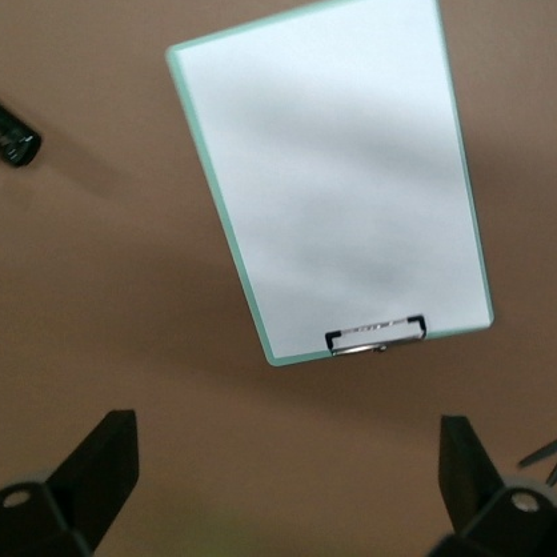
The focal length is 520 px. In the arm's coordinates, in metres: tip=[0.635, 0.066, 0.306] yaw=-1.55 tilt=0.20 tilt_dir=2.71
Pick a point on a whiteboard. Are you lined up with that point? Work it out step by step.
Whiteboard: at (319, 104)
Going straight down, the gripper lands at: (340, 206)
Gap right in the picture ≈ -0.018 m
Gap up in the picture ≈ 0.088 m
Picture right, in the arm's axes = (cos(yaw), sin(yaw)) = (cos(-1.55), sin(-1.55)) = (0.021, -1.000)
Picture up, in the arm's axes = (-sin(yaw), cos(yaw)) = (1.000, 0.021)
Move = gap right × picture right + gap up × picture up = -0.018 × (0.021, -1.000) + 0.088 × (1.000, 0.021) = (0.088, 0.020) m
Goal = tip + move = (0.635, 0.066) + (0.088, 0.020) = (0.723, 0.086) m
Length of the move = √(0.088² + 0.020²) = 0.090 m
Lined up (within 0.02 m)? 0.090 ≥ 0.02, so no
